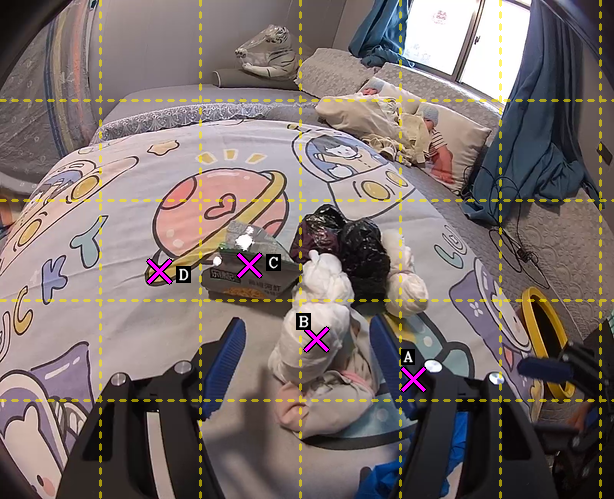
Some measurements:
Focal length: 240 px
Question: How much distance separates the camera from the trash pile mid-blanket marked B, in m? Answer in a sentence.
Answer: The scene depth at the trash pile mid-blanket marked B is 0.103 m.

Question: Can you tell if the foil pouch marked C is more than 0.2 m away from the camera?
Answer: no

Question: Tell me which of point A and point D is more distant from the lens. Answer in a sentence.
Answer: Of point A and point D, the camera is farther from point D.

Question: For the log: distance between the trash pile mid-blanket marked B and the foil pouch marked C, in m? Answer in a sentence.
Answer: From the trash pile mid-blanket marked B to the foil pouch marked C it is 0.069 m.

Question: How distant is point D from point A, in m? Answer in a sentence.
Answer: Measured point to point, point A and point D are 0.190 m apart.

